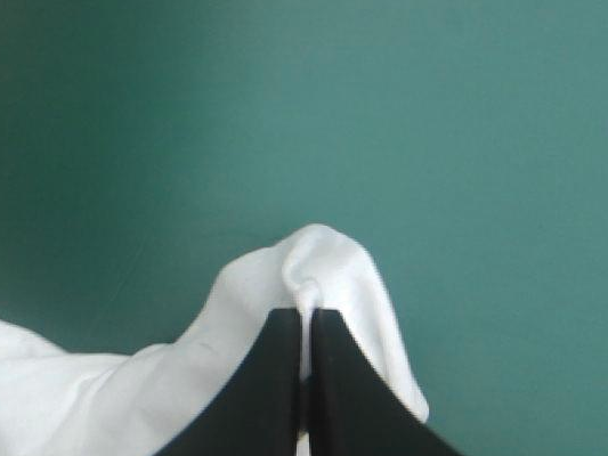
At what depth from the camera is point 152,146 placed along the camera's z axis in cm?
23.3

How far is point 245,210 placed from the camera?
23.0cm

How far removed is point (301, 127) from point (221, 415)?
0.558ft

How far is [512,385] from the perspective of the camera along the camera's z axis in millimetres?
223

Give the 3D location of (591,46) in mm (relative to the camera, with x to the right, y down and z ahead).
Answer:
(122, -78, 240)

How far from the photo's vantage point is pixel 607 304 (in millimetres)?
227

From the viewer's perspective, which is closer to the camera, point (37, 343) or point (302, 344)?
point (302, 344)

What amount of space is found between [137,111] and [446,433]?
17.9cm

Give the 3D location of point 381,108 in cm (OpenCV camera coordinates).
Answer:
(3.3, -5.0, 23.6)

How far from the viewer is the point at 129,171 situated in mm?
232

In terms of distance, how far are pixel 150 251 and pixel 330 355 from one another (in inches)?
5.77

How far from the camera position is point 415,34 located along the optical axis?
24.0 centimetres

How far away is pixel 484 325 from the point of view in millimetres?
225

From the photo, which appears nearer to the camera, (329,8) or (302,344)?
(302,344)

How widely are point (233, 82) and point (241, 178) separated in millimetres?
42

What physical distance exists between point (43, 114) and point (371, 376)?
200 millimetres

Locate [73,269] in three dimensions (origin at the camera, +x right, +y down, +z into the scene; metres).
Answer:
(-0.092, 0.017, 0.226)

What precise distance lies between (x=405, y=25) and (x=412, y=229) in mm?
89

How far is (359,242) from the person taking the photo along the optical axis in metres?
0.229

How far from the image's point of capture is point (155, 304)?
0.738 ft
